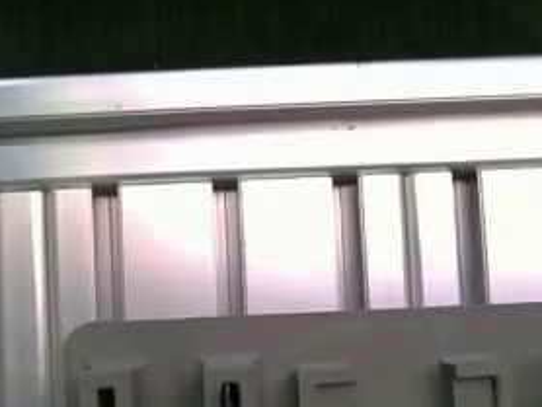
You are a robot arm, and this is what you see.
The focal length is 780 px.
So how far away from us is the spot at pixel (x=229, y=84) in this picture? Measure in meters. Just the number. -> 0.260
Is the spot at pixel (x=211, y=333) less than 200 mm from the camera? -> no
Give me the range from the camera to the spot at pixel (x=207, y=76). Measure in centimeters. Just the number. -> 26.1
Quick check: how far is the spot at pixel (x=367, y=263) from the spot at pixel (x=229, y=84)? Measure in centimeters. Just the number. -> 7.5
